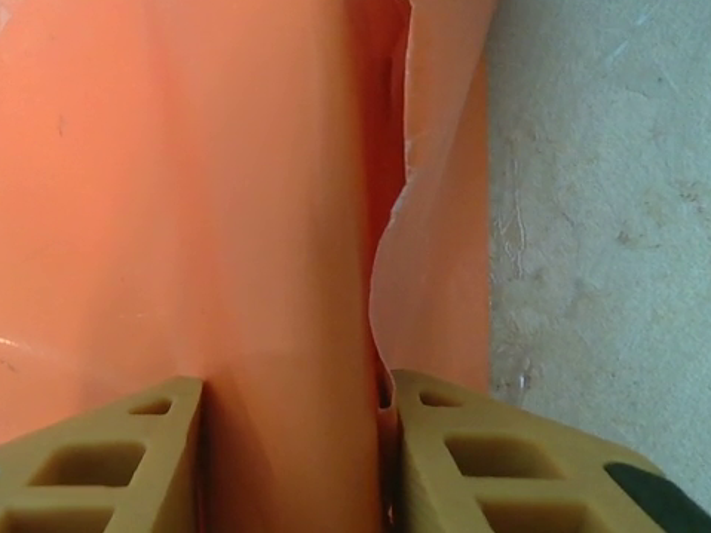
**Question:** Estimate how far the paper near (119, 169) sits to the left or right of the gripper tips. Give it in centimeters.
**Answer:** left: 3.3

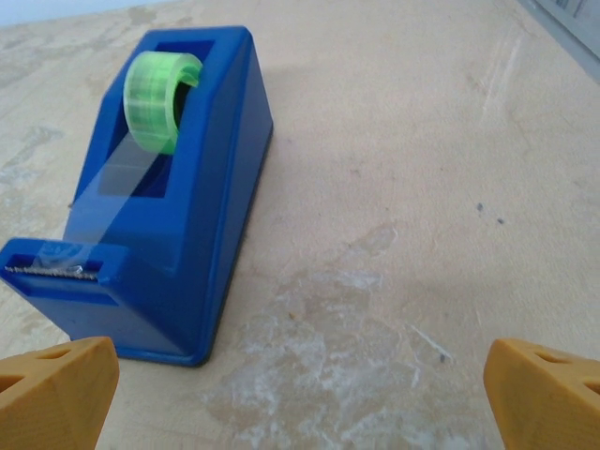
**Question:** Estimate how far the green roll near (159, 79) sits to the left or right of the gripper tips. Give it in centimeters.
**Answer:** left: 5.6

